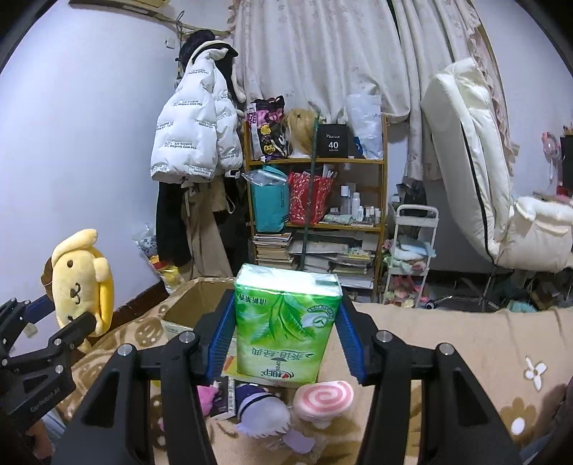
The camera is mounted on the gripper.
Estimate how far from the lens the surface at (317, 236) is. Answer in mm.
1160 mm

Estimate how far from the lens the surface at (124, 283) is. Answer in mm.
1008 mm

Estimate how far from the lens the surface at (256, 107) is. Answer in mm.
903 mm

Estimate how far from the lens the surface at (160, 268) is. Answer in mm.
1087 mm

Estimate how far from the lens the surface at (400, 290) is. Answer in mm.
1039 mm

Estimate how far from the lens the surface at (356, 123) is. Answer in mm.
897 mm

